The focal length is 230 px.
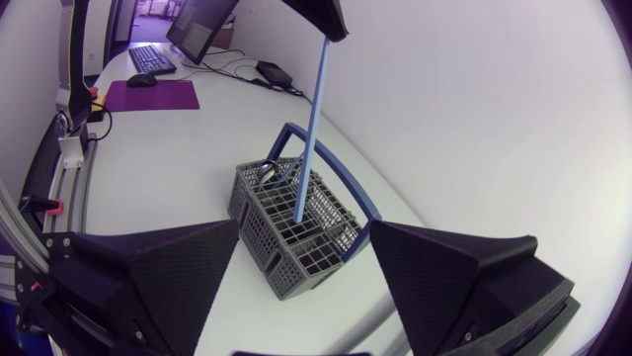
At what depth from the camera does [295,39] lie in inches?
45.08

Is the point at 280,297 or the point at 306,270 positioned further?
the point at 280,297

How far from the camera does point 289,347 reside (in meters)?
0.265

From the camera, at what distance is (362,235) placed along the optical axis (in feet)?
0.879

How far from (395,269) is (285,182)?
0.308 m

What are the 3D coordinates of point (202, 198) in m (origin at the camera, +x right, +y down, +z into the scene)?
(-0.213, 0.064, 0.422)

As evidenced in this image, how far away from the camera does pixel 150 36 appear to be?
2.914 meters

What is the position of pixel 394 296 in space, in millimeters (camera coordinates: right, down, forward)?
(37, 55, 78)

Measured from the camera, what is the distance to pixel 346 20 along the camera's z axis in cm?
85.8

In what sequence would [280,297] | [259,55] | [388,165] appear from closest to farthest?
1. [280,297]
2. [388,165]
3. [259,55]

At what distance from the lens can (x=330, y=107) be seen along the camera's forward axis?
0.993 metres

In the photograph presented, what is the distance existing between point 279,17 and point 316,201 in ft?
4.540

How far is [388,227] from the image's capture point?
0.288 ft

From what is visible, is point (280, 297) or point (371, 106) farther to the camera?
point (371, 106)

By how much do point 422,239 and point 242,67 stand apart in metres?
1.284

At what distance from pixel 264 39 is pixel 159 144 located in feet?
4.231

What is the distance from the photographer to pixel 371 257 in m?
0.481
